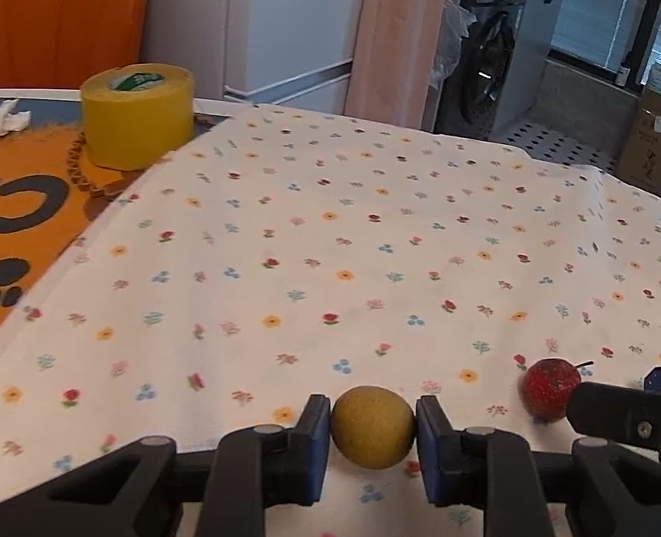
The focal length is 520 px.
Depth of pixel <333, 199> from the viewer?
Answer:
Approx. 12.0 inches.
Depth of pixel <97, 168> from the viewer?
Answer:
Approx. 12.5 inches.
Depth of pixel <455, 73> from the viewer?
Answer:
Approx. 57.9 inches.
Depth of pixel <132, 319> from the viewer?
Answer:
Approx. 7.8 inches.
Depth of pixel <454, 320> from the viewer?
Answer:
Approx. 9.2 inches.
